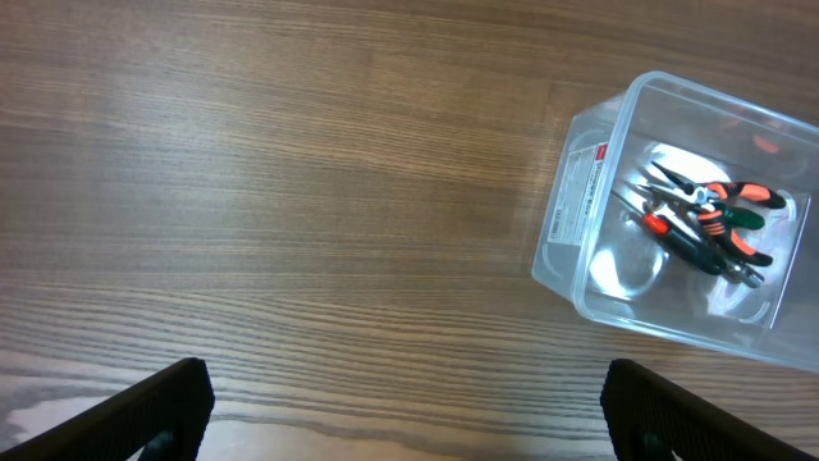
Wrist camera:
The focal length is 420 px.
Q1. Which of these is nearer to the robot's fingertips: the container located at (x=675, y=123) or the white label?
A1. white label

